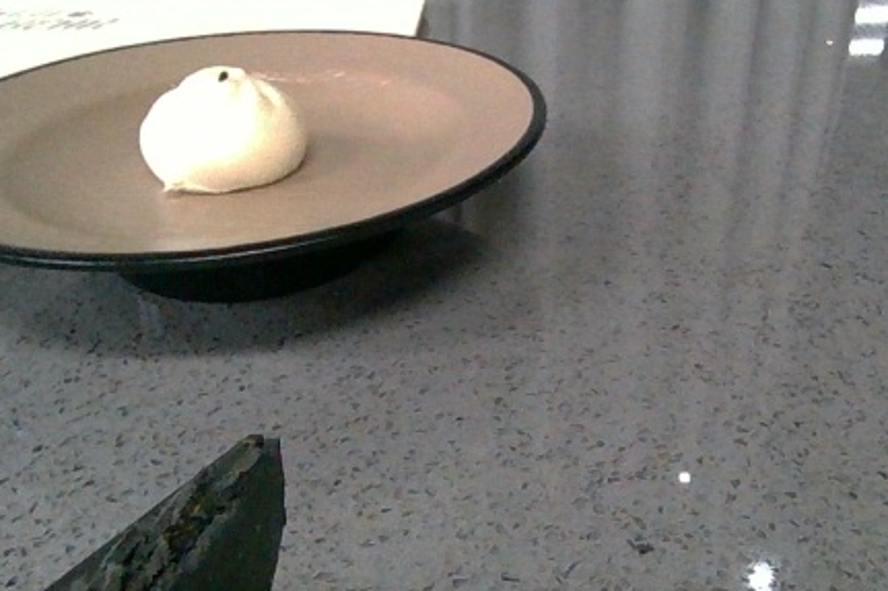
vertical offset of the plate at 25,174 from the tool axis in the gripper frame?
It's 2 in down.
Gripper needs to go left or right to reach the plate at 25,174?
My answer: left.
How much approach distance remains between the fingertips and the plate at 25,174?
Still 8 in.
